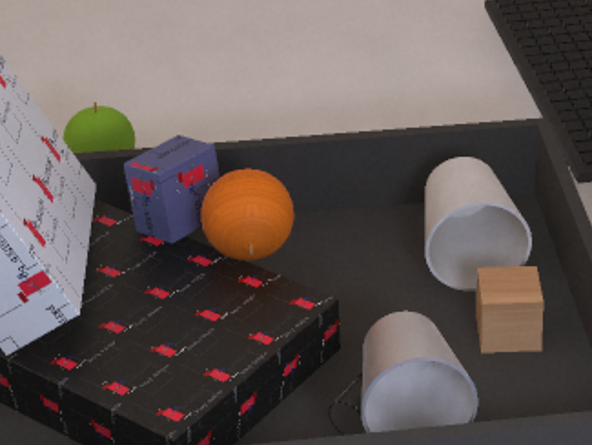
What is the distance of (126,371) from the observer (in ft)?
4.009

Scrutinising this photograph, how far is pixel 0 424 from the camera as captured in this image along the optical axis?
1.258 metres

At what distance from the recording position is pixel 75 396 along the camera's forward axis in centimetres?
120.8

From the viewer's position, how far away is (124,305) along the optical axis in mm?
1287

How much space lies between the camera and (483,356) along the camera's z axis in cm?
129.4

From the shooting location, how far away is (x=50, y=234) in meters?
1.252

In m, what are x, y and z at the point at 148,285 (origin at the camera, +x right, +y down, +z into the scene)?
(-0.114, 0.048, 1.307)

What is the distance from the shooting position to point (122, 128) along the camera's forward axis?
1515mm

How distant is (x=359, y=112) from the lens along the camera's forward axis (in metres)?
1.617

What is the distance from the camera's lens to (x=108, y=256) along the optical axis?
4.404 feet
